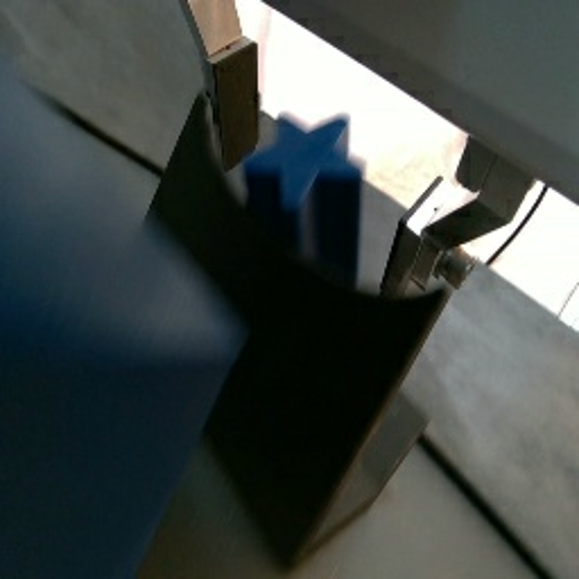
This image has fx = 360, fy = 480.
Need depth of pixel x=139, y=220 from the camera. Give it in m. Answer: 0.25 metres
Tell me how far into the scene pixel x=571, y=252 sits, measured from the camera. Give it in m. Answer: 0.45 metres
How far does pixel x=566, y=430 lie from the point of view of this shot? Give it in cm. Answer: 29 centimetres
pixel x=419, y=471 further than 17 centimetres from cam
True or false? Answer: true
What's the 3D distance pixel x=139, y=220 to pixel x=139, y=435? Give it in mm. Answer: 177 millimetres
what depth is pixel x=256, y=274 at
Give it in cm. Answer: 12 centimetres
